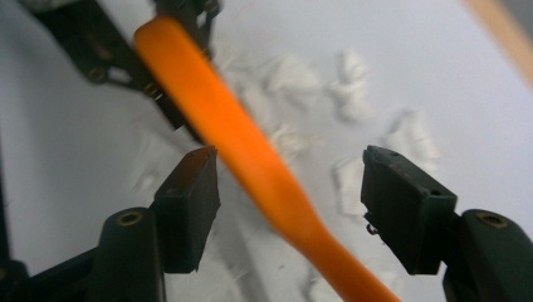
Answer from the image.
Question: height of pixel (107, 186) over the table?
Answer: Its height is 0.0 cm.

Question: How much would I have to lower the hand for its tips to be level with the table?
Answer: I'd estimate 10.0 cm.

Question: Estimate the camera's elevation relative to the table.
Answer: The camera is at 20.3 cm.

